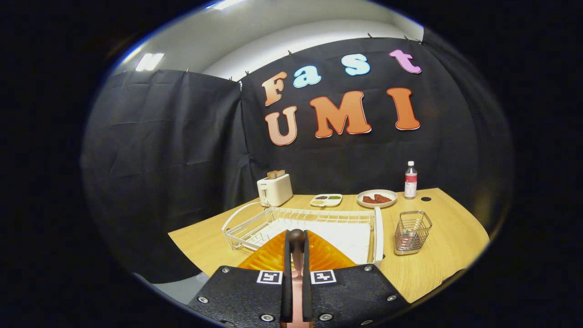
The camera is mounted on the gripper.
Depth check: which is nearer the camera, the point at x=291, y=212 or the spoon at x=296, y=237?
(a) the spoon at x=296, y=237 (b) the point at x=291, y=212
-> (a)
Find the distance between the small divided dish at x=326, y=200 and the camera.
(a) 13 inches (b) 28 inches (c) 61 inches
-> (b)
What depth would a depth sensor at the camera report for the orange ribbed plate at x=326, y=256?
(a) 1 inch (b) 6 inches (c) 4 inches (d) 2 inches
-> (c)
